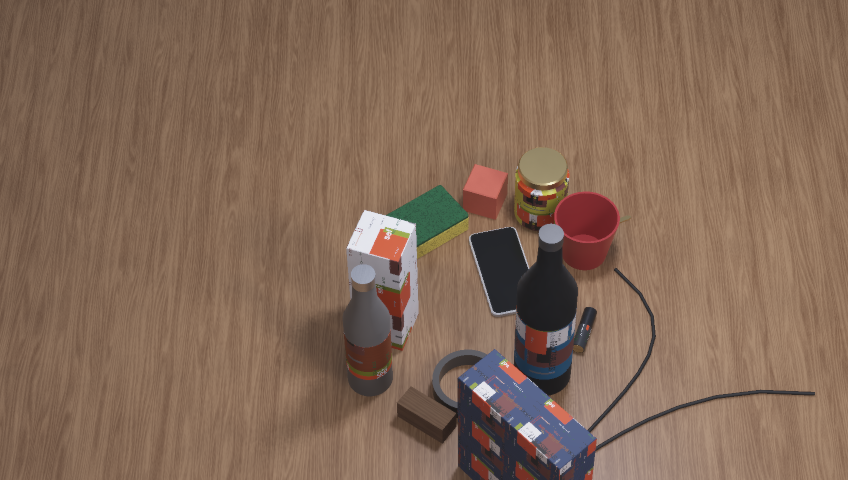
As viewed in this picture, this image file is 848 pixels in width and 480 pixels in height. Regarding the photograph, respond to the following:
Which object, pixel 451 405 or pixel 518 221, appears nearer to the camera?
pixel 451 405

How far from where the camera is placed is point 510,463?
219.2cm

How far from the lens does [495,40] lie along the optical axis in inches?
109.55

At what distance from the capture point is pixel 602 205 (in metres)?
2.502

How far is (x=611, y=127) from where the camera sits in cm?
267.3

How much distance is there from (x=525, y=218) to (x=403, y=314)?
0.856 feet

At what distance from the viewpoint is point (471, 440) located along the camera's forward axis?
2.246 metres

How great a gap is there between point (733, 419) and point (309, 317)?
0.582m

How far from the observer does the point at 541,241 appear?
2175 mm

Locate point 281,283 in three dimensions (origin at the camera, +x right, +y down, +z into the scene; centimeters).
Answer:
(-19.6, 6.0, 251.1)

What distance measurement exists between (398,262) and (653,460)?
416 mm

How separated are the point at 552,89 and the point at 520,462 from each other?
743 mm

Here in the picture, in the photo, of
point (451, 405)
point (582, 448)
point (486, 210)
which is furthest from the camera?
point (486, 210)

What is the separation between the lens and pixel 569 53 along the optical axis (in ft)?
9.068

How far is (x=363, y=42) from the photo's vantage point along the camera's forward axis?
9.135 feet

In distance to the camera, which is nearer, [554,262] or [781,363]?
[554,262]

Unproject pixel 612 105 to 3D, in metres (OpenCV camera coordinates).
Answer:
(0.279, -0.199, 2.699)
